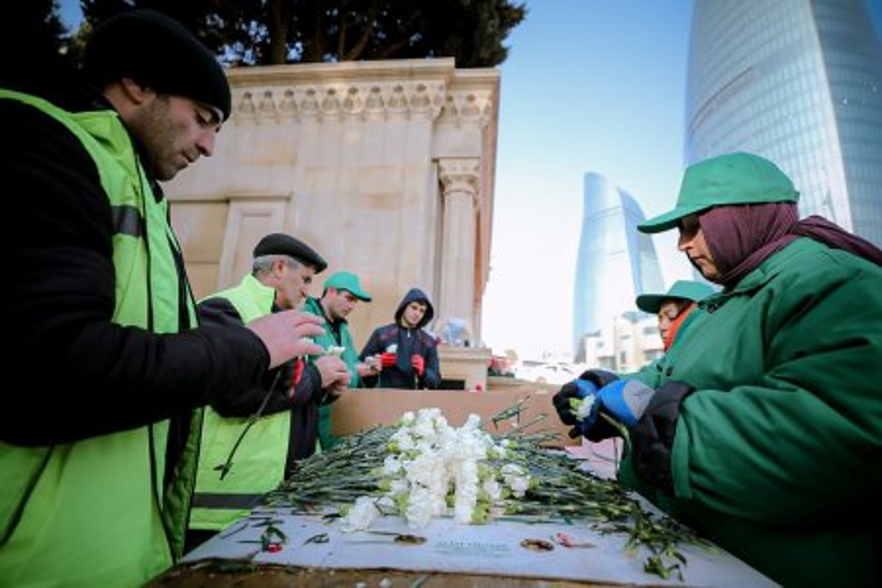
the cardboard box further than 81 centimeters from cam yes
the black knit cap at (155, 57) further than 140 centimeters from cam no
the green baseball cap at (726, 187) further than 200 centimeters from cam no
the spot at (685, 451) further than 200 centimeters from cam no
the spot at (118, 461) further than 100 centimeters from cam no
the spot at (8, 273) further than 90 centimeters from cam no
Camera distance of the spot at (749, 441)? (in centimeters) 70.0
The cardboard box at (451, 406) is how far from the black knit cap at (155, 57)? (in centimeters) 117.2
